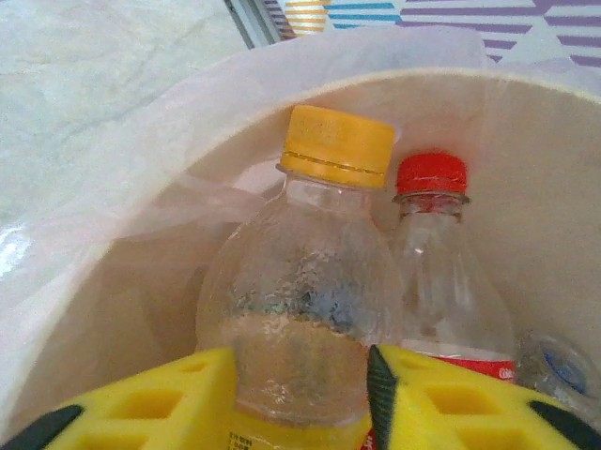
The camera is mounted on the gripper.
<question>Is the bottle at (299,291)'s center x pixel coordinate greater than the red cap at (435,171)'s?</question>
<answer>No.</answer>
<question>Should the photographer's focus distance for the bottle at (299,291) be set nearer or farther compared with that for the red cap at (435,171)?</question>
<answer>Nearer.</answer>
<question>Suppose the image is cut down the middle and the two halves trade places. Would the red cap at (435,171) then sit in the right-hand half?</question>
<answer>No.</answer>
